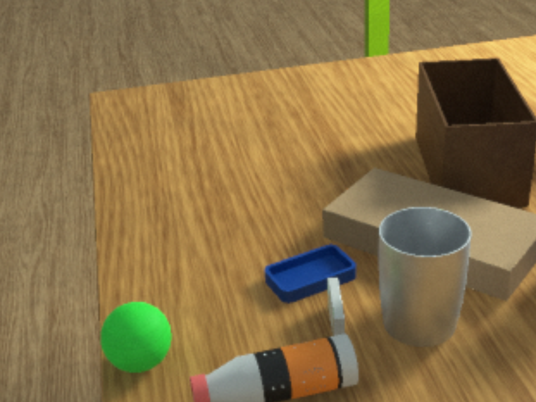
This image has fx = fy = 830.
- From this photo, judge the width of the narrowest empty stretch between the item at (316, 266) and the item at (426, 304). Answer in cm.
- about 5.9cm
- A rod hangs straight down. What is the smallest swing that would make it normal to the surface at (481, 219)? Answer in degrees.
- about 0°
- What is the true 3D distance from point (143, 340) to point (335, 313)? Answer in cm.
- about 18.3cm
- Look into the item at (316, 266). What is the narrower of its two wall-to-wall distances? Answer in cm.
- about 4.5cm
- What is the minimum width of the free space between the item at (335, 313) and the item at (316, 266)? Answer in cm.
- about 2.4cm
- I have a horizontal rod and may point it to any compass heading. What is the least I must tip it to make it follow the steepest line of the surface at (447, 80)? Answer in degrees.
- about 90°
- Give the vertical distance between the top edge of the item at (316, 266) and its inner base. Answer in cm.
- about 1.2cm
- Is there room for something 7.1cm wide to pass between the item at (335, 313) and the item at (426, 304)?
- no
